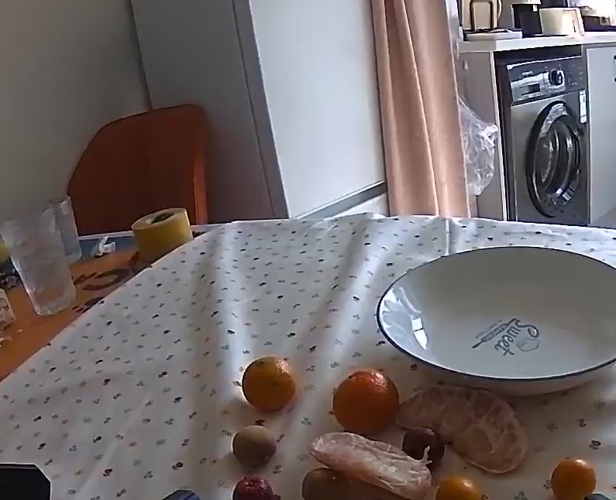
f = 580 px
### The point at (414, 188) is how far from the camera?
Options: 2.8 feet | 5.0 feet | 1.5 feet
5.0 feet

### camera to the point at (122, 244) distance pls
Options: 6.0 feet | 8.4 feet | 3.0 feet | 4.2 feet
3.0 feet

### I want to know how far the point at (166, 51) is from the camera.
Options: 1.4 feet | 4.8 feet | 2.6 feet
4.8 feet

